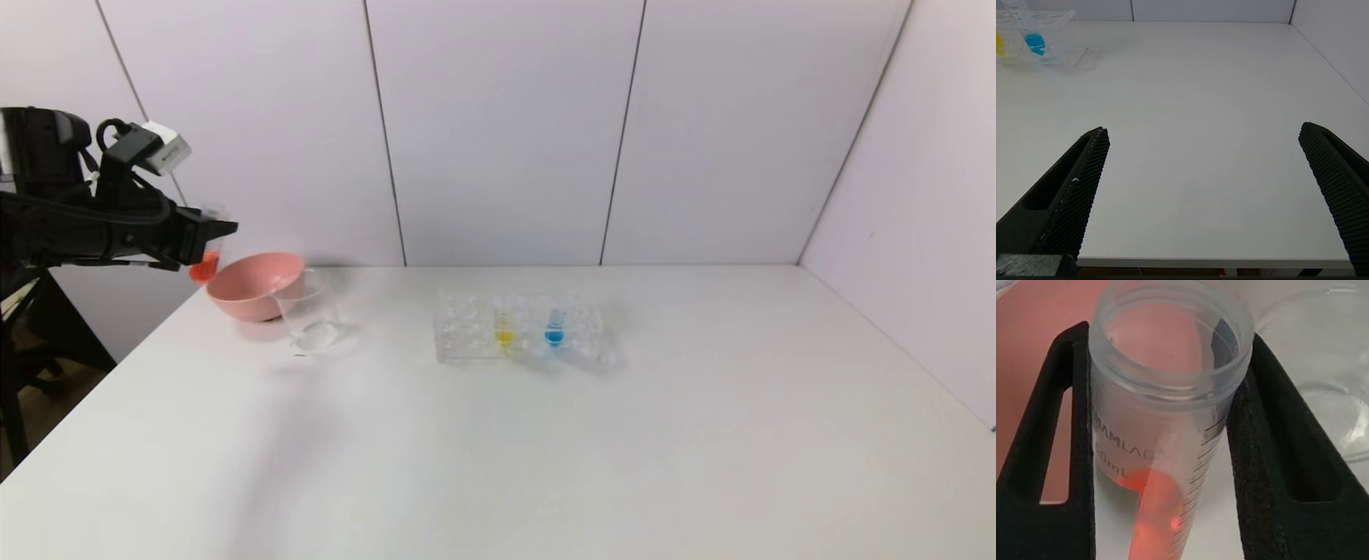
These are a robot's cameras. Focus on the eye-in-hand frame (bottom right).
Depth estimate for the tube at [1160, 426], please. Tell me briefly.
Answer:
Estimated at 109 mm.
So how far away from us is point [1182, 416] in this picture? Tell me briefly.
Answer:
Roughly 107 mm.
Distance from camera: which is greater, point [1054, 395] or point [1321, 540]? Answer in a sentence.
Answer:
Point [1054, 395] is further away.
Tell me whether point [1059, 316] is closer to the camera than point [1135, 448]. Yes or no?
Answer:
No.
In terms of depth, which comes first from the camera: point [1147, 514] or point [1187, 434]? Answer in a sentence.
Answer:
The nearer one is point [1187, 434].
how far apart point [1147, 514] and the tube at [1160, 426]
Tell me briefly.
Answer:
Looks like 34 mm.
